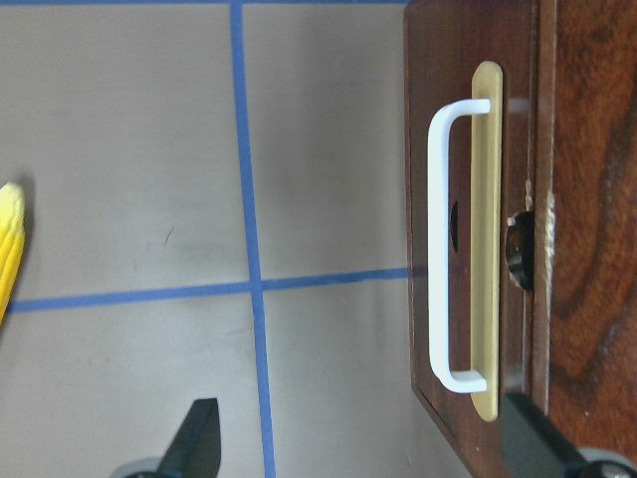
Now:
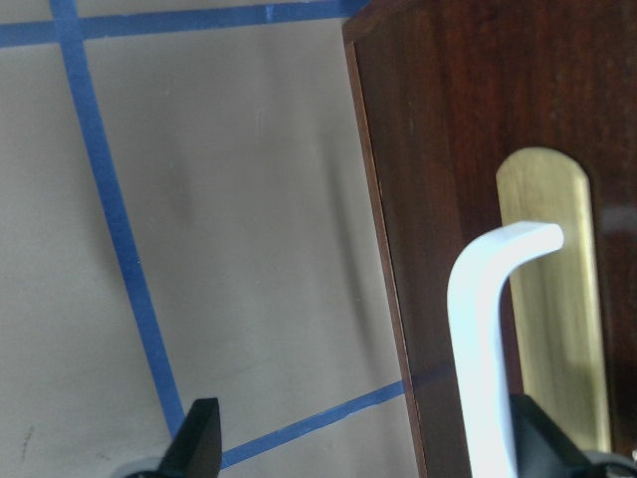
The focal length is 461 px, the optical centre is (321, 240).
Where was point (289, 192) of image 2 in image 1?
[348, 117]
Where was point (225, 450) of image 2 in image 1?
[278, 277]
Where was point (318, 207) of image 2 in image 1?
[366, 130]
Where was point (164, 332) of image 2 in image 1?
[255, 190]
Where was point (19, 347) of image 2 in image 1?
[175, 178]
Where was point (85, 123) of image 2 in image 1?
[232, 53]
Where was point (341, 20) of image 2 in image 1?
[403, 5]
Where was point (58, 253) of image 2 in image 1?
[205, 127]
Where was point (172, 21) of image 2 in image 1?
out of view
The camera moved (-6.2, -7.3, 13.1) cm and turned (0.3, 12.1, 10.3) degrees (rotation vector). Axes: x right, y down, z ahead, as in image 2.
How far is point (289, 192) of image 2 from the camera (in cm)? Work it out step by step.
Same point in image 1: (348, 117)
Lens distortion: small
With the camera's turn undone = (348, 117) rotated by (-0.3, -12.1, -10.3) degrees = (228, 124)
Shift in y = 124 - 192 = -68 px
Pixels from centre = 124 - 240 = -116 px
Depth = (focal length · move down - pixels from centre · move ahead) / shift = (461 · (-7.3) - (-116) · 13.1) / (-68) = (-3365.3 - (-1519.6)) / (-68) = -1845.7 / (-68) = 27.1 cm
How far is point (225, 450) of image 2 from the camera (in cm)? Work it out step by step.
Same point in image 1: (278, 277)
Lens distortion: small
With the camera's turn undone = (278, 277) rotated by (-0.3, -12.1, -10.3) degrees = (185, 297)
Shift in y = 297 - 450 = -153 px
Pixels from centre = 297 - 240 = 57 px
Depth = (focal length · move down - pixels from centre · move ahead) / shift = (461 · (-7.3) - 57 · 13.1) / (-153) = (-3365.3 - 746.7) / (-153) = -4112 / (-153) = 26.9 cm
